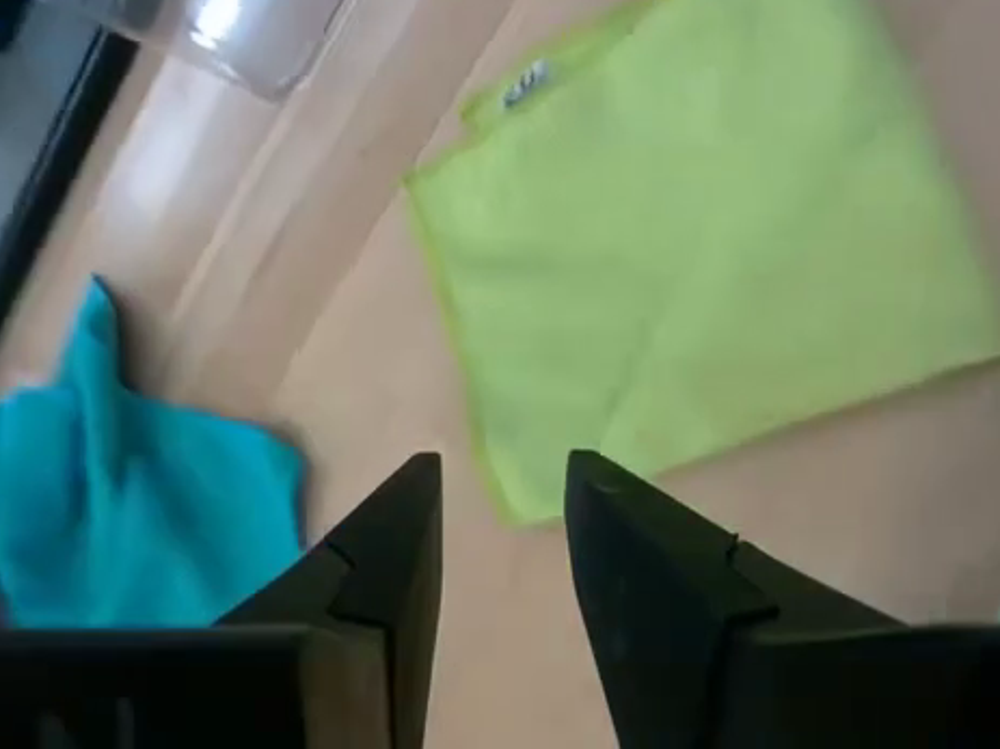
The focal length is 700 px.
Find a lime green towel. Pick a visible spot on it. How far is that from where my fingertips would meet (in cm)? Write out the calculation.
Where the fingertips would meet: pixel (498, 490), depth: about 11.0 cm
Lime green towel: pixel (694, 221), depth: about 23.0 cm
Ahead = object depth - fingertip depth = 23.0 - 11.0 = 12.0 cm
Right of the fingertips: about 7.6 cm
Down from the fingertips: about -6.8 cm
Straight-line distance = sqrt(ahead^2 + right^2 + down^2) = sqrt(12.0^2 + 7.6^2 + (-6.8)^2) = 15.7 cm
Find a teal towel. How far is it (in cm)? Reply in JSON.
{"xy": [137, 497], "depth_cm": 33.9}
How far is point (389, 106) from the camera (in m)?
0.310
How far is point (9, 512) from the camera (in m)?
0.383
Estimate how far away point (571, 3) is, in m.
0.265
